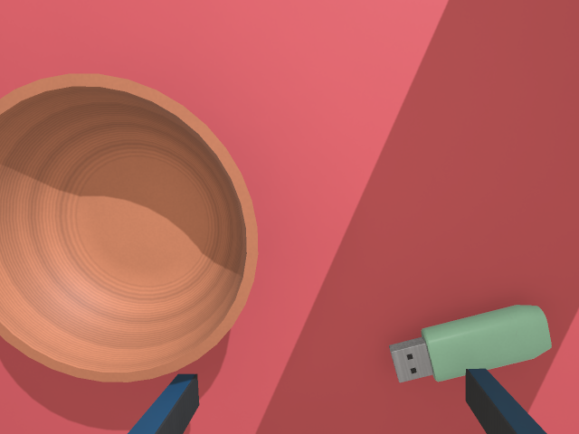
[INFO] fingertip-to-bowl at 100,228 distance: 90 mm.
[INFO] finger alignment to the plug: Right 46 mm; up 12 mm.
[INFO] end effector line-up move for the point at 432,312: Right 35 mm; up 20 mm.
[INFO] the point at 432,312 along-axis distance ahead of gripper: 14 mm.
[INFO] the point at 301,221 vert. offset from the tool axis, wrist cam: Up 52 mm.
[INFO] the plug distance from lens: 118 mm.
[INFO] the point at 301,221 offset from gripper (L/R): Left 10 mm.
